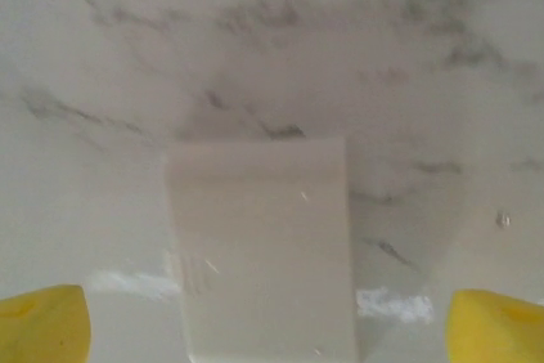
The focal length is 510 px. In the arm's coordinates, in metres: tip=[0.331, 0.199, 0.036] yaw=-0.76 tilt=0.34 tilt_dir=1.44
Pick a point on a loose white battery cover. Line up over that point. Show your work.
Loose white battery cover: at (265, 249)
Where the gripper would land: (282, 275)
Offset right in the picture ≈ -0.004 m
Offset up in the picture ≈ 0.006 m
Picture right, in the arm's axes = (cos(yaw), sin(yaw)) = (cos(-0.76), sin(-0.76)) = (0.725, -0.689)
Picture up, in the arm's axes = (-sin(yaw), cos(yaw)) = (0.689, 0.725)
Move = offset right × picture right + offset up × picture up = -0.004 × (0.725, -0.689) + 0.006 × (0.689, 0.725) = (0.001, 0.007) m
Goal = tip + move = (0.331, 0.199) + (0.001, 0.007) = (0.332, 0.206) m
Length of the move = √(0.001² + 0.007²) = 0.007 m
Lined up to begin with (within 0.02 m)? 0.007 < 0.02, so yes
